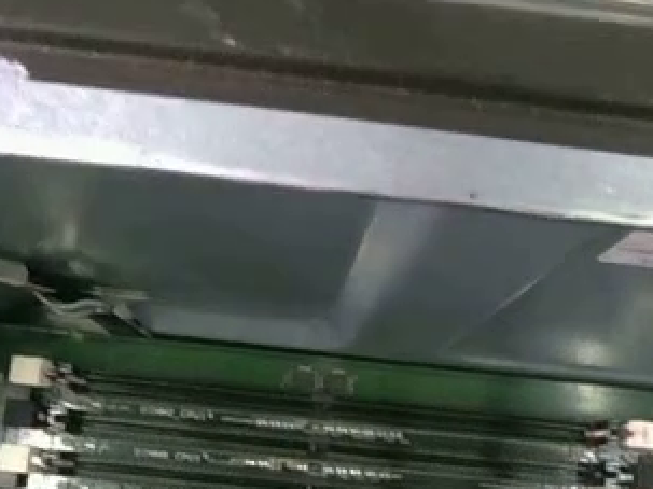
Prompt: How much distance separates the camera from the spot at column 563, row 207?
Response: around 7.4 cm

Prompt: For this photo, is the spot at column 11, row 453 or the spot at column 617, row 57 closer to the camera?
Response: the spot at column 617, row 57

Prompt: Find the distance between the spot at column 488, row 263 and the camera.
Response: around 13.4 cm

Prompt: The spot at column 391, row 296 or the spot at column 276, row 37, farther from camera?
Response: the spot at column 391, row 296

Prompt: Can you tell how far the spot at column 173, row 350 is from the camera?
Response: around 21.4 cm

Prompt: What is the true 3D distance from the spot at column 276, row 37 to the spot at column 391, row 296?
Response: around 9.2 cm

